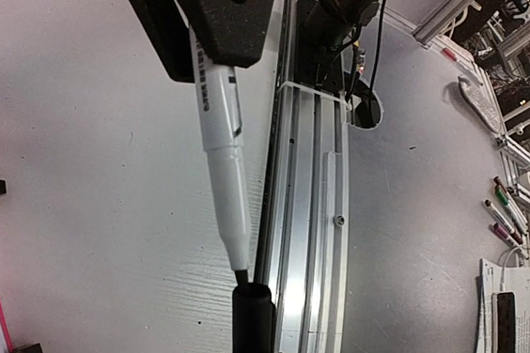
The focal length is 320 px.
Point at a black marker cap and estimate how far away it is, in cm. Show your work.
Location: (251, 344)
Edge pixels: (232, 339), (272, 339)
Span in pixels = 272 - 232 = 40 px
Physical span: about 1.1 cm
Distance = focal length * physical span / span in pixels = 320 * 1.1 / 40 = 8.8 cm
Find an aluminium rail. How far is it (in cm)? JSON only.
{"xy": [309, 217], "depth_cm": 33.7}
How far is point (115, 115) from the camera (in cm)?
31.1
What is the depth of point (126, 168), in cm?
29.9
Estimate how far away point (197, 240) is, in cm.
30.2
